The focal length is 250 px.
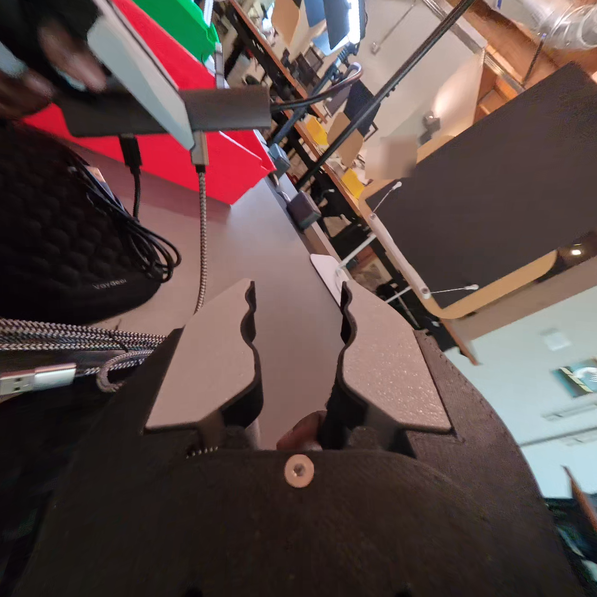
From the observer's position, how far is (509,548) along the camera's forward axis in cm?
4.1

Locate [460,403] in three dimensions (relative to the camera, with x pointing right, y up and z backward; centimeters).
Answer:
(4.4, -2.8, -6.7)

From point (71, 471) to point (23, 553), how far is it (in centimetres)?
11.8

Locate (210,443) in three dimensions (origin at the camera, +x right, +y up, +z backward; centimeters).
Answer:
(-2.3, -3.8, -6.5)

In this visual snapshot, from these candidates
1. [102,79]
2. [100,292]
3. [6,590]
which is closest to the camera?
[6,590]

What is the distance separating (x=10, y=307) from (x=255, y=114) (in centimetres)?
19.3

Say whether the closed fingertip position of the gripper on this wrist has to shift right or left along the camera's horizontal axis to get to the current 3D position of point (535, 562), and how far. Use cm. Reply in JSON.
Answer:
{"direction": "right", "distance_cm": 4.0}

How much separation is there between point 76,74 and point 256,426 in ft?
0.910

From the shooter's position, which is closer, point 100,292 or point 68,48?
point 68,48

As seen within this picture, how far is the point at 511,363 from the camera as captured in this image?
12.525 ft

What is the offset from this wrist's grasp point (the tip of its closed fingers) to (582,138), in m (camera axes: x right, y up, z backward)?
(0.515, 0.281, -0.309)

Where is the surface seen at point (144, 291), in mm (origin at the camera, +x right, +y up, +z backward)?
(-138, 6, -224)

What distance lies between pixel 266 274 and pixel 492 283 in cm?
42.5

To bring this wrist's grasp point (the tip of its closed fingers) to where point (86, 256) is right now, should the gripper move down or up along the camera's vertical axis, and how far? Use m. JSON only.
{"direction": "up", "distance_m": 0.025}

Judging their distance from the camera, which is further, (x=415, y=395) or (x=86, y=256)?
(x=86, y=256)

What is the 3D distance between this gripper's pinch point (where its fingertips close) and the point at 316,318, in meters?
0.324

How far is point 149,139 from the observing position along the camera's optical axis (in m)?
0.290

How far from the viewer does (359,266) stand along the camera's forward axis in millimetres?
2904

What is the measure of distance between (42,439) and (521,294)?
623.1 centimetres

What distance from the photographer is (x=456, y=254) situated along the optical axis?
495 millimetres

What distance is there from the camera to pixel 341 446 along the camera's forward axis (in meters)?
0.249

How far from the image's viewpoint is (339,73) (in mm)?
797

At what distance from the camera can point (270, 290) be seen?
1.311 feet

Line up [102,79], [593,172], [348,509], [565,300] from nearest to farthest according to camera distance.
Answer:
[348,509], [102,79], [593,172], [565,300]

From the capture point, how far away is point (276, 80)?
210.5 cm

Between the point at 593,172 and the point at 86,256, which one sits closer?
the point at 86,256

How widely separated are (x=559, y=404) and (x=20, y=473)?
5380 mm
